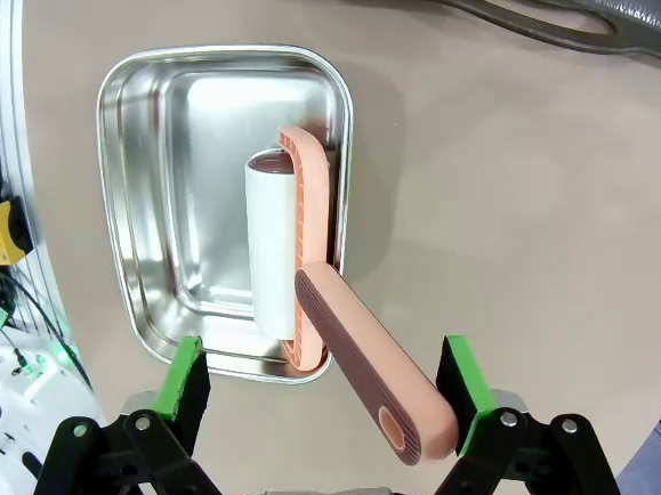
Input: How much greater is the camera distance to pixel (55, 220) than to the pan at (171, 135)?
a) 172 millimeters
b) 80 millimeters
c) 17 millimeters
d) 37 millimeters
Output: d
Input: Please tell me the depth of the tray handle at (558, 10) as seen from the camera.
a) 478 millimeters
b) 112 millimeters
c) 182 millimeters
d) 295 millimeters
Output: c
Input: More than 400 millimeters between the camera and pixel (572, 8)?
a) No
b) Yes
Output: a
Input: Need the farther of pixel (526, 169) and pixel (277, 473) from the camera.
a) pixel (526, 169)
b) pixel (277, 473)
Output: b
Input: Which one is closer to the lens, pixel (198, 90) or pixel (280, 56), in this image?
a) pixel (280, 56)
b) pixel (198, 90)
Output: a
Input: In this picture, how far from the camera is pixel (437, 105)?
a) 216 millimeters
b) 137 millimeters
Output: a
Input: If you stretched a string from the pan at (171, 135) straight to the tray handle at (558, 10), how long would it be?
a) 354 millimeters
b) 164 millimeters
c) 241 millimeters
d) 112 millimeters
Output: c
